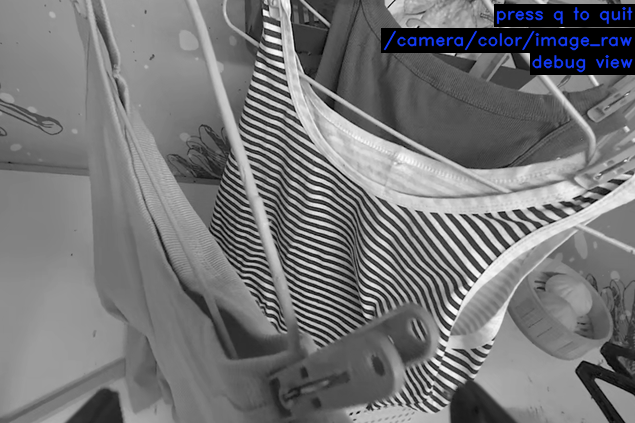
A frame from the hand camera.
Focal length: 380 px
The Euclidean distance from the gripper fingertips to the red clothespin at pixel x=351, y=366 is 0.8 in.
